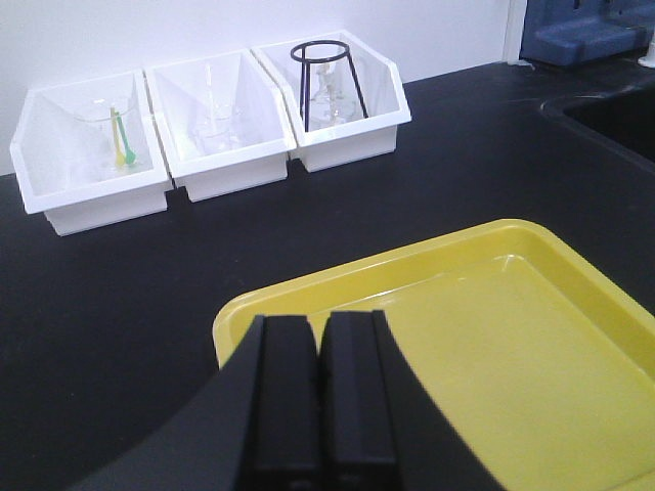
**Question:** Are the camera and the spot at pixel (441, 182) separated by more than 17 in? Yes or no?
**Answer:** Yes.

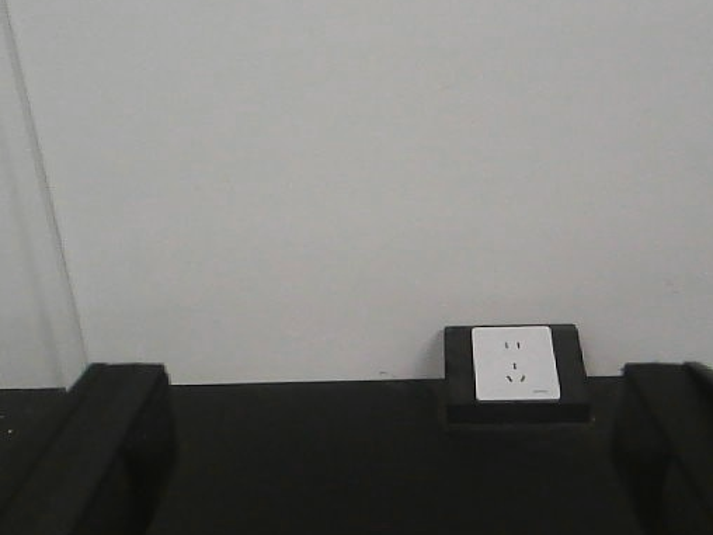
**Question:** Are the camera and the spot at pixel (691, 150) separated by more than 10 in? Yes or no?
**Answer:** Yes.

